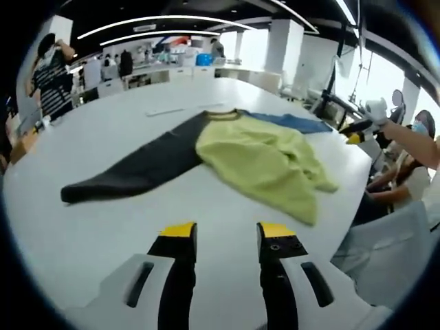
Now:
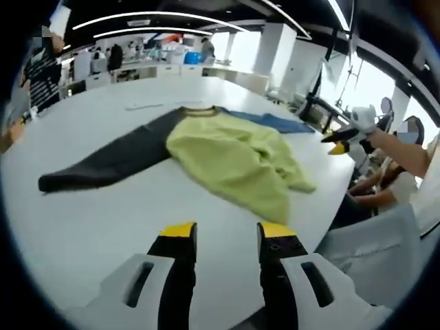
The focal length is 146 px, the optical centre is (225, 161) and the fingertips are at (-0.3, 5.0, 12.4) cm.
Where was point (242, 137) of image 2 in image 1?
[269, 141]
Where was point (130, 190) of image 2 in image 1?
[164, 198]
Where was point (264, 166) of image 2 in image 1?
[294, 169]
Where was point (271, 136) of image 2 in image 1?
[295, 138]
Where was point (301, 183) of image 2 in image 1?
[325, 183]
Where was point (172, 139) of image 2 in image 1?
[202, 145]
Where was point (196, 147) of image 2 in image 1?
[227, 152]
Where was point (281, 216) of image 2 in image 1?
[311, 216]
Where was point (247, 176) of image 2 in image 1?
[279, 179]
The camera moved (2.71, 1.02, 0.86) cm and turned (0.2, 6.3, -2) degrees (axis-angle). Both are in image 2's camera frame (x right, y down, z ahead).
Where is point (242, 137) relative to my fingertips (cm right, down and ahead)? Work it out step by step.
Same point in image 1: (269, 141)
Lens distortion: too large to triangulate
Estimated depth ≈ 31.8 cm
Right of the camera = (x - centre x) × depth / focal length = (242 - 225) × 31.8 / 146 = 3.7 cm
Down from the camera = (y - centre y) × depth / focal length = (137 - 161) × 31.8 / 146 = -5.2 cm
From the fingertips = (right, down, depth) - fingertips = (3.7, -5.2, 31.8) - (-0.3, 5.0, 12.4) = (4.0, -10.2, 19.4) cm
Between the fingers? no
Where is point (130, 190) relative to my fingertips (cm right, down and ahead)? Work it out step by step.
Same point in image 1: (164, 198)
Lens distortion: too large to triangulate
Estimated depth ≈ 18.4 cm
Right of the camera ≈ -14.3 cm
Down from the camera ≈ 4.4 cm
From the fingertips = (right, down, depth) - fingertips = (-14.3, 4.4, 18.4) - (-0.3, 5.0, 12.4) = (-14.0, -0.6, 6.0) cm
Between the fingers? no
